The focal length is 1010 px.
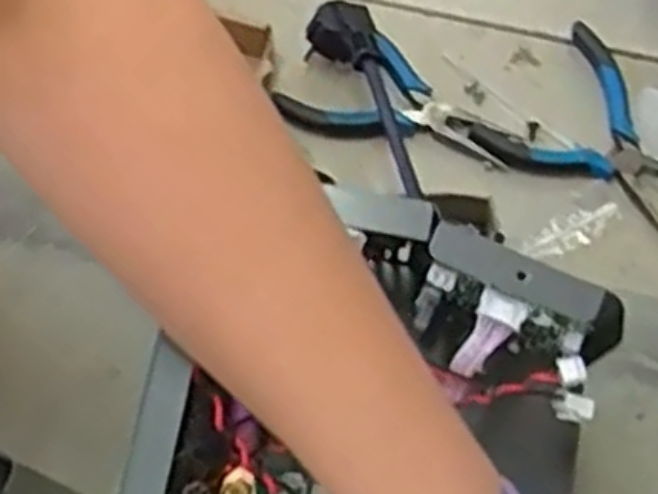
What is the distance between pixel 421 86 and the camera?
64.7cm

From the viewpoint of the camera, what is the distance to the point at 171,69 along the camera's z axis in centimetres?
29.5

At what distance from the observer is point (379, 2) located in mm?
675

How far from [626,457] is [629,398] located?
32 mm

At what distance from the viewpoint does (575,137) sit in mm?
642

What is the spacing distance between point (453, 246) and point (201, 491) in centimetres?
14.5

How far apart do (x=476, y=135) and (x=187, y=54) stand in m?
0.369

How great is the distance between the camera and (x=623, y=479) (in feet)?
1.661

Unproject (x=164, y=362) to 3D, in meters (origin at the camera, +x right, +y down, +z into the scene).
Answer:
(-0.057, 0.040, 0.362)

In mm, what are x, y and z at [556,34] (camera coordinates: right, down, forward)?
(154, -144, 668)

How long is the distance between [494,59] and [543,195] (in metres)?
0.104

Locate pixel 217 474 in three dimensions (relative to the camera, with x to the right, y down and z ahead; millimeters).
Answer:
(-45, 92, 417)

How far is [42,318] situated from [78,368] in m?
0.035

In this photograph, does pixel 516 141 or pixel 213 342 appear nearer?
pixel 213 342

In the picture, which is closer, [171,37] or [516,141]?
[171,37]

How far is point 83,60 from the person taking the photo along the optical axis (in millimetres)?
295

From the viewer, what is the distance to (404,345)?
0.325 meters

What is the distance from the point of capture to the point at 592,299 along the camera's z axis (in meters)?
0.362

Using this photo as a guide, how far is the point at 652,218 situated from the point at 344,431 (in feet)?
1.253

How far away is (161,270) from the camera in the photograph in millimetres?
309
